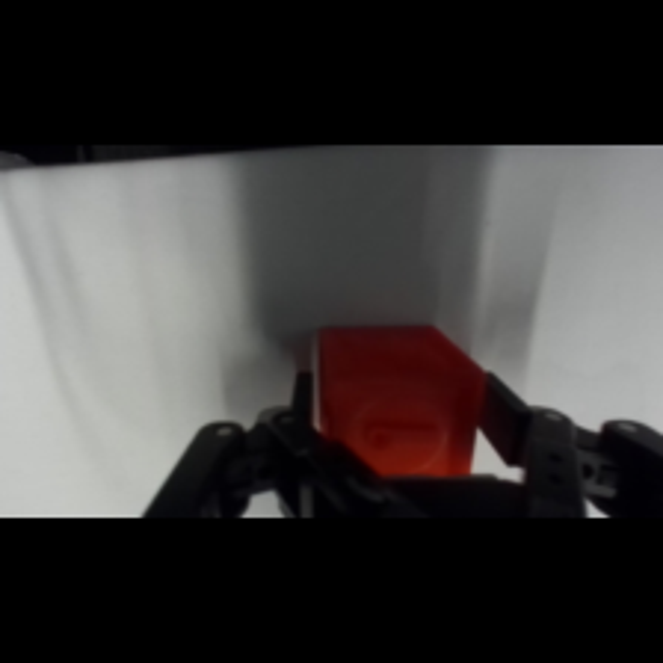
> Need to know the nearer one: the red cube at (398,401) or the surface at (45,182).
The red cube at (398,401) is closer to the camera.
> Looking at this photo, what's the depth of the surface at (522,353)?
Approximately 177 millimetres.
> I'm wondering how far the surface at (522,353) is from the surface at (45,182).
Around 222 millimetres, point to point.
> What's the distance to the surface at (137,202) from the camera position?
Estimated at 147 millimetres.
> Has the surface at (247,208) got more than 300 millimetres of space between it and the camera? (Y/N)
N
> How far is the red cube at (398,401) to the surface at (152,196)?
Estimated: 127 millimetres.
